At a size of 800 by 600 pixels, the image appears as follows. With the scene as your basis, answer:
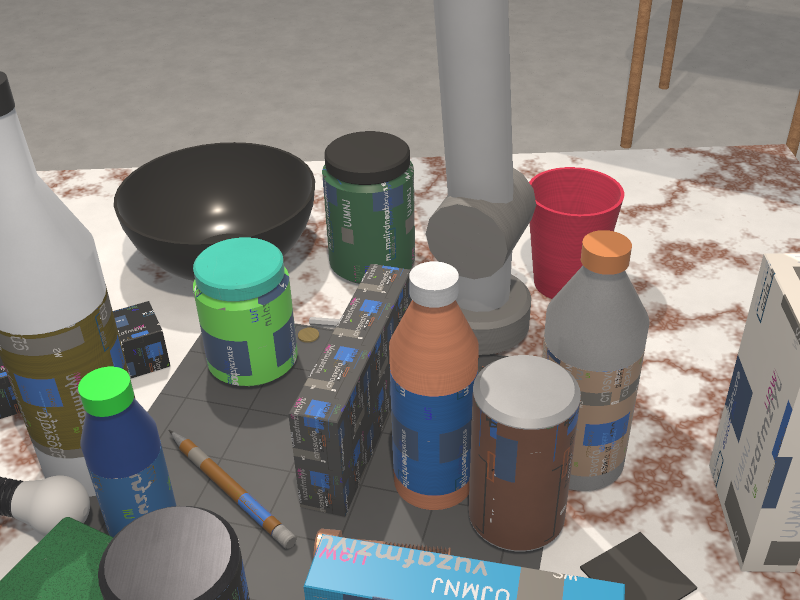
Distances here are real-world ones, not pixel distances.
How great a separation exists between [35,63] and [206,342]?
2429mm

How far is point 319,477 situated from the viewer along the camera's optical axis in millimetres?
633

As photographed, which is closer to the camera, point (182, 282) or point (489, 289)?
point (489, 289)

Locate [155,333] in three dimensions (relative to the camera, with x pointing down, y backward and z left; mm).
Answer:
(27, -760, 198)

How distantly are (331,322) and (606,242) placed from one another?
30.8 centimetres

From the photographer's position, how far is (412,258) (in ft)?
2.887

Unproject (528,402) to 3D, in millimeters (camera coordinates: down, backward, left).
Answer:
(62, -564, -77)

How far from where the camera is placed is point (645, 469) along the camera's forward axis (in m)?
0.684

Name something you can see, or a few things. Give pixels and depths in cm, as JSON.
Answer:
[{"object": "box", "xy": [348, 394], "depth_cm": 61.6}, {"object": "coin", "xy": [308, 335], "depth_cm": 80.9}]

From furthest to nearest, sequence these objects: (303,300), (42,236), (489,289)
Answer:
(303,300) > (489,289) > (42,236)

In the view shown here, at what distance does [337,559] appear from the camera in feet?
1.858

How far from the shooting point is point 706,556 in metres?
0.621

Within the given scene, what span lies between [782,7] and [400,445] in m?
2.962

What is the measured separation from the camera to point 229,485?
663mm

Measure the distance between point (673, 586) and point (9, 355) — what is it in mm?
450

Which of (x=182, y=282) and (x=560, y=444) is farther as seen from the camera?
(x=182, y=282)

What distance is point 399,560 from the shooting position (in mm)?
565

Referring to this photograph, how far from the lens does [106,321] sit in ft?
2.018
